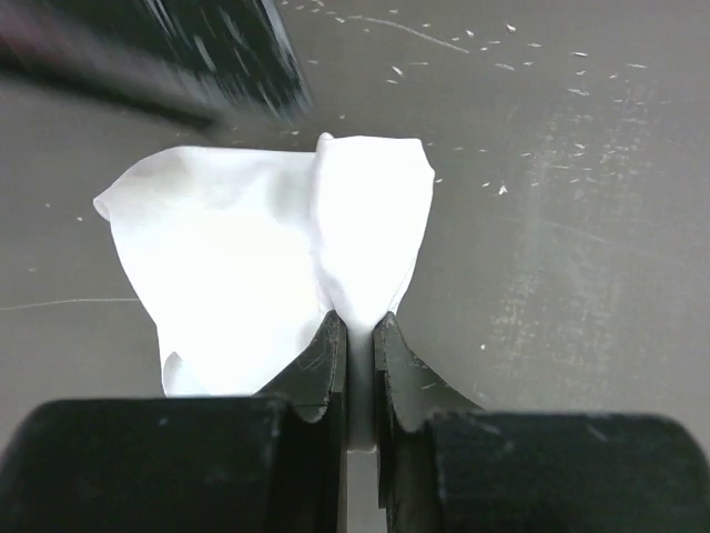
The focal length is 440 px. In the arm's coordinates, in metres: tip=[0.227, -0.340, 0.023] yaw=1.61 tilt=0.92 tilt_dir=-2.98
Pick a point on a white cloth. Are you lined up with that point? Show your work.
White cloth: at (242, 244)
Where the gripper would land if lowered vertically: (367, 320)
Error right in the picture ≈ -0.044 m
Error up in the picture ≈ 0.027 m
Picture right, in the arm's axes = (cos(yaw), sin(yaw)) = (cos(1.61), sin(1.61)) = (-0.039, 0.999)
Picture up, in the arm's axes = (-sin(yaw), cos(yaw)) = (-0.999, -0.039)
Move = error right × picture right + error up × picture up = -0.044 × (-0.039, 0.999) + 0.027 × (-0.999, -0.039) = (-0.025, -0.045) m
Goal = tip + move = (0.227, -0.340) + (-0.025, -0.045) = (0.202, -0.385) m
Length of the move = √((-0.025)² + (-0.045)²) = 0.051 m
Lined up (within 0.02 m)? 0.051 ≥ 0.02, so no
